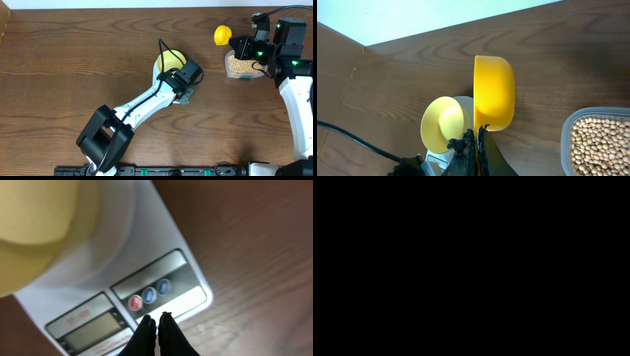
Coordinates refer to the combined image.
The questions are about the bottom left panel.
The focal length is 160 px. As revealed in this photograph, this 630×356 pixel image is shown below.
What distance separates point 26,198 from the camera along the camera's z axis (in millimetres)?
98

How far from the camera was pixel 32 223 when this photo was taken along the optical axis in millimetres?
101

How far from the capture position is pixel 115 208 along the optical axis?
11.3 centimetres

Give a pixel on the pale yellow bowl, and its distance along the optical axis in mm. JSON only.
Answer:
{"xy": [34, 224], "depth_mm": 101}

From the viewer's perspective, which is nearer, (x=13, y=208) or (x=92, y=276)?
(x=13, y=208)

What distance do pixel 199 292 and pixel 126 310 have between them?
0.213ft

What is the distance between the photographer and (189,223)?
14.4 cm

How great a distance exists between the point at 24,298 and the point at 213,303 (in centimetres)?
17.0

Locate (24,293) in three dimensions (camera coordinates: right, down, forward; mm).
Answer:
(-116, 22, 136)

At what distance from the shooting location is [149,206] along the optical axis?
120 mm

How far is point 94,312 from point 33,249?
6.7 centimetres

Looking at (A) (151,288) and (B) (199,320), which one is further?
(B) (199,320)

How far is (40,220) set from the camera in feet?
0.329

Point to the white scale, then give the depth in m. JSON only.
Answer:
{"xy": [161, 238], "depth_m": 0.125}

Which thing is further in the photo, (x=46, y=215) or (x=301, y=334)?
(x=301, y=334)

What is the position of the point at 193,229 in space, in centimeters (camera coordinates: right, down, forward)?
(3.3, -3.5, 14.5)

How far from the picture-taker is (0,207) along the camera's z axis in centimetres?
10.0

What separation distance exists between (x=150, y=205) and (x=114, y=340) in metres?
0.121

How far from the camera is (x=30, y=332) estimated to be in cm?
16.4
